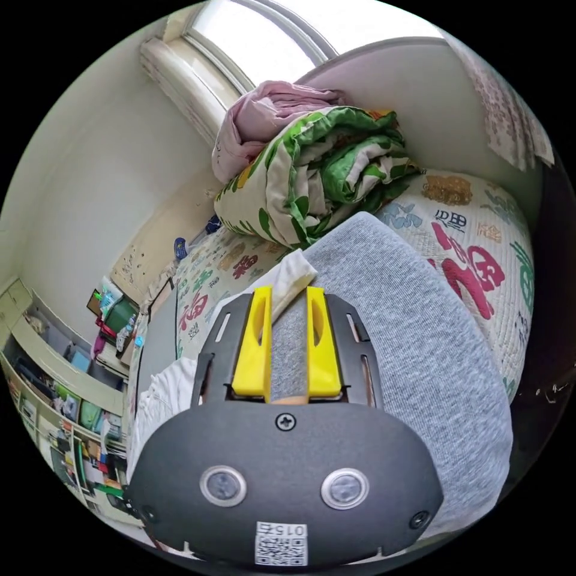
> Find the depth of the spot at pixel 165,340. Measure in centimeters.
~84.3 centimetres
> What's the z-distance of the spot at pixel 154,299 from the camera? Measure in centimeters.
~168.4 centimetres
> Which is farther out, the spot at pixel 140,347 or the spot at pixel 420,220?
The spot at pixel 140,347
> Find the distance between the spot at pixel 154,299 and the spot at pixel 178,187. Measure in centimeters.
~151.9 centimetres
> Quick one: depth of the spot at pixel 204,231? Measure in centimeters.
~204.8 centimetres
